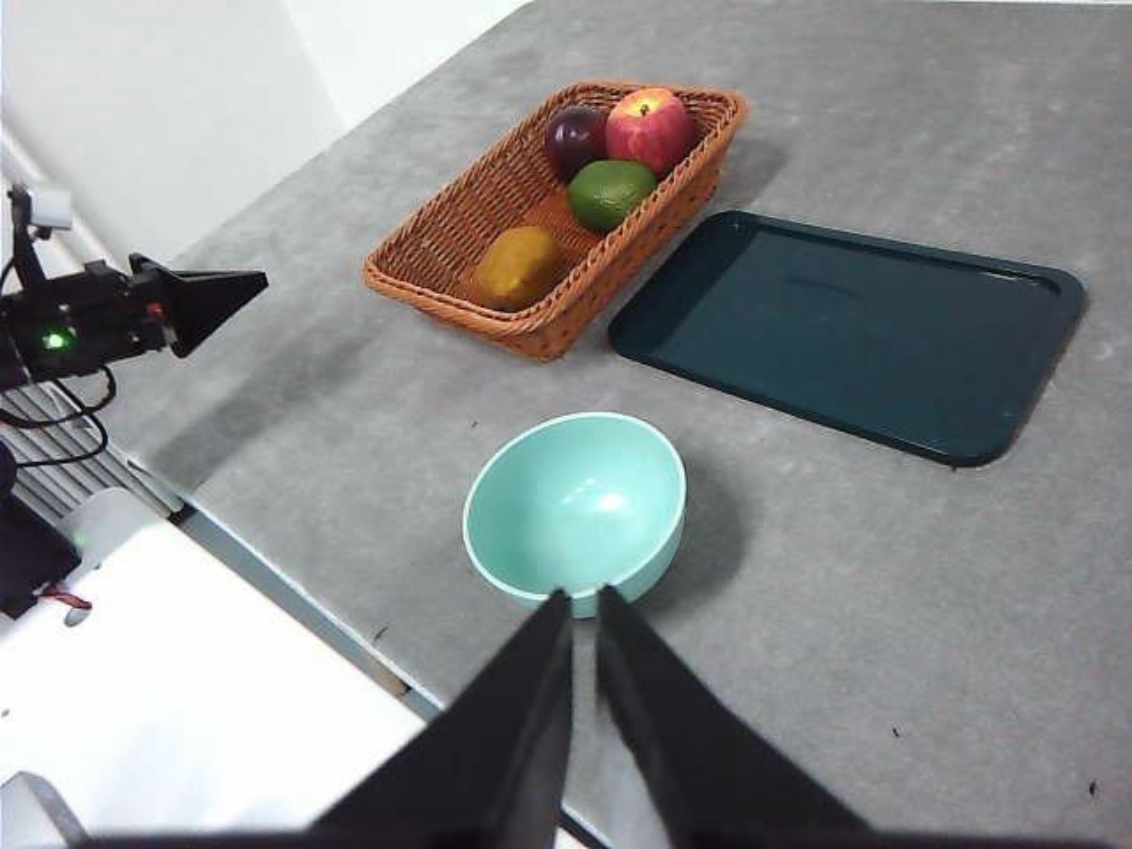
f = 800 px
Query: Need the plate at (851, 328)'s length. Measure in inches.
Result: Probably 10.7 inches.
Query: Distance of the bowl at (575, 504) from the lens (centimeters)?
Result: It's about 46.2 centimeters away.
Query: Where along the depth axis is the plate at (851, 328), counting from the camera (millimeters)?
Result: About 512 millimeters from the camera.
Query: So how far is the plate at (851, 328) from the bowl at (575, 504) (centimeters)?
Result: My estimate is 21.3 centimeters.
